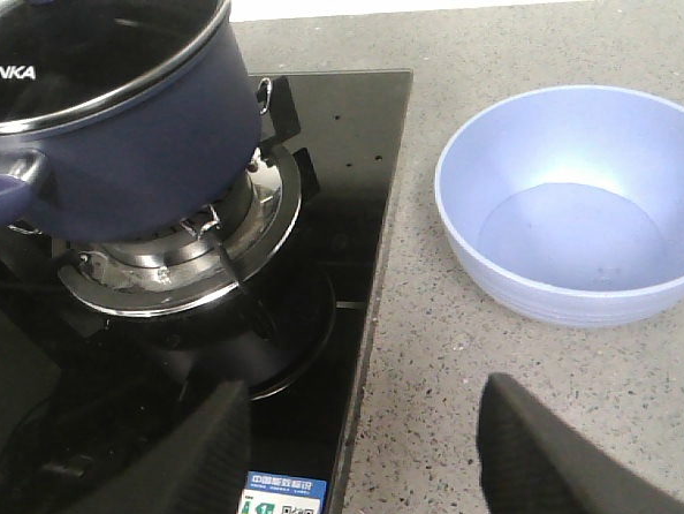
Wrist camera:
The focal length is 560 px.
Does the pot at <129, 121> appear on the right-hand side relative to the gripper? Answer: no
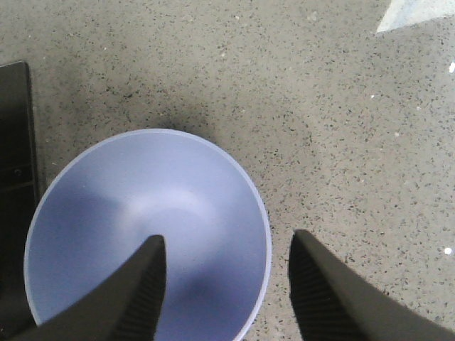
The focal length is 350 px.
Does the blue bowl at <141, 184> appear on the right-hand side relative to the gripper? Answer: no
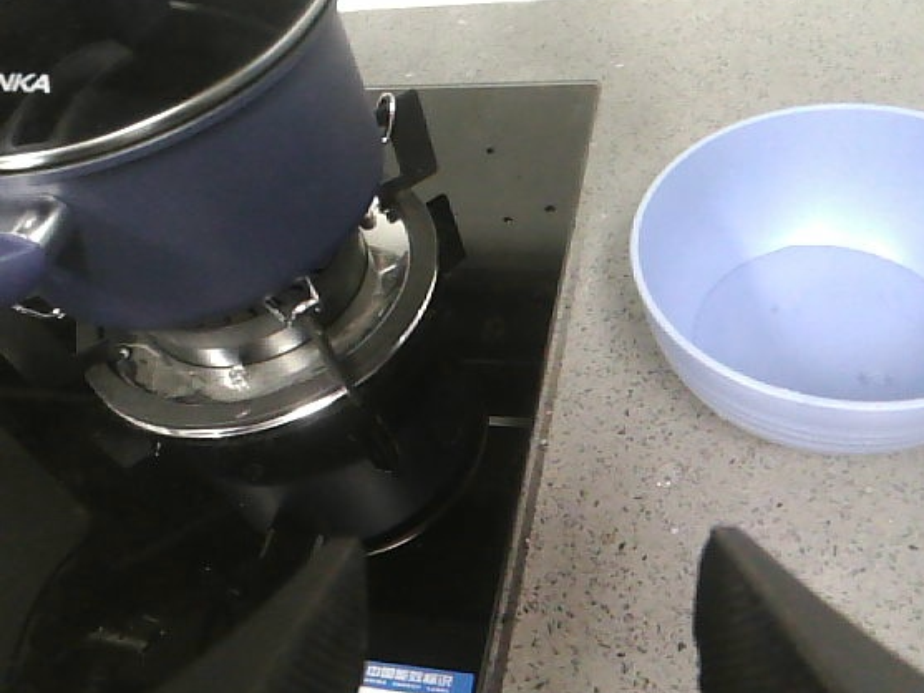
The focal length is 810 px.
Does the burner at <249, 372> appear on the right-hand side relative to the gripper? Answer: no
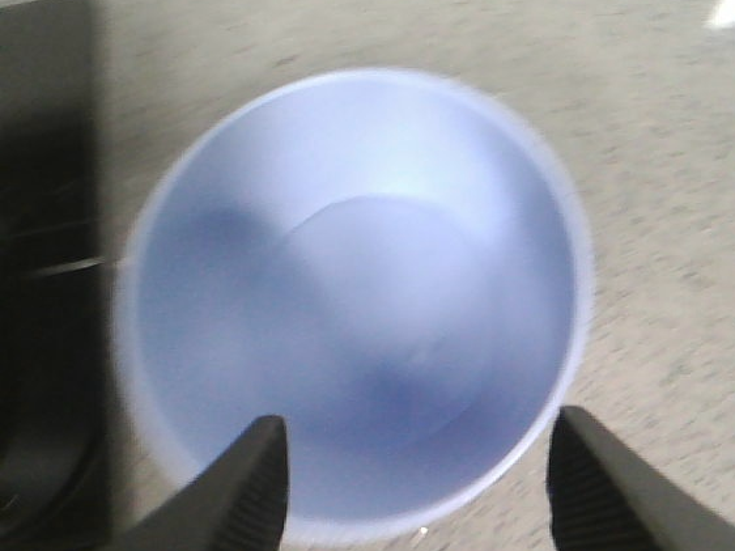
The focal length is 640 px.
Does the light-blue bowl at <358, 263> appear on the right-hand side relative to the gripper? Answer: no
